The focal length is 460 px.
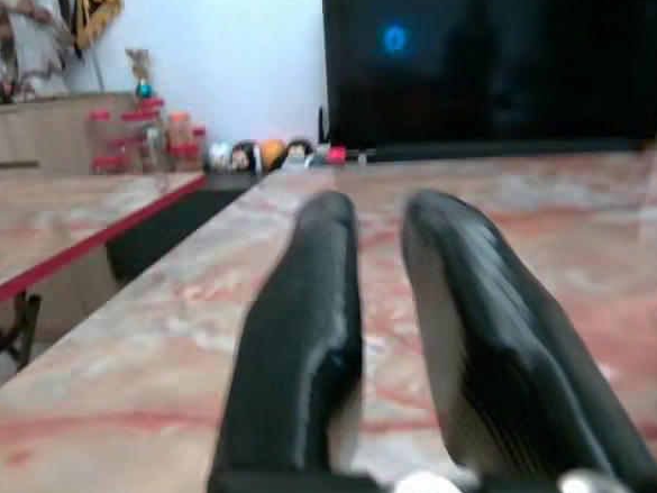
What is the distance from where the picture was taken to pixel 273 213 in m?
0.62

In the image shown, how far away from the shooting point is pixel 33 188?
91.7 centimetres

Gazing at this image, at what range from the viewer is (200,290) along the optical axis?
0.41 m

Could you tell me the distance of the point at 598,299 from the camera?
335mm

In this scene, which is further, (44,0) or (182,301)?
(44,0)

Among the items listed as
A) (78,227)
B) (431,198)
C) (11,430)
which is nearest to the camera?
(431,198)

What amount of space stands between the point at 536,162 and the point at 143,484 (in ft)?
2.55

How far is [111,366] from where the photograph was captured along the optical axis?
303 millimetres

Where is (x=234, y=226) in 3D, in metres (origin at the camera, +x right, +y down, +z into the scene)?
(-0.122, -0.026, 0.581)

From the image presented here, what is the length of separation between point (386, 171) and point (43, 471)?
68.9 cm

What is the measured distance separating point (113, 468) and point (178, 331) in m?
0.13

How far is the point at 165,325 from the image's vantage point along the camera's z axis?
1.149 feet

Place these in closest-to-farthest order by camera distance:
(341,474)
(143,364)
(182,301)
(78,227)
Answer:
1. (341,474)
2. (143,364)
3. (182,301)
4. (78,227)

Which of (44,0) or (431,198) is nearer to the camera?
(431,198)

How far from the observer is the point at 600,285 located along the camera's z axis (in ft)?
1.16

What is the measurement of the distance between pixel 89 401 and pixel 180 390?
55mm

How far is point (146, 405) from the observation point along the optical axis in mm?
262

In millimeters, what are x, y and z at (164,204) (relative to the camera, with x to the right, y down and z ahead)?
(-285, -72, 777)

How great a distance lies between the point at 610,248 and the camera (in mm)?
419

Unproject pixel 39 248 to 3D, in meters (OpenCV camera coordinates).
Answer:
(-0.362, 0.003, 0.557)

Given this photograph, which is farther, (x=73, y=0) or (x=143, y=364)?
(x=73, y=0)

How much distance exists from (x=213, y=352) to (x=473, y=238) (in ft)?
0.88

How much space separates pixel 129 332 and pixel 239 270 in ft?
0.41
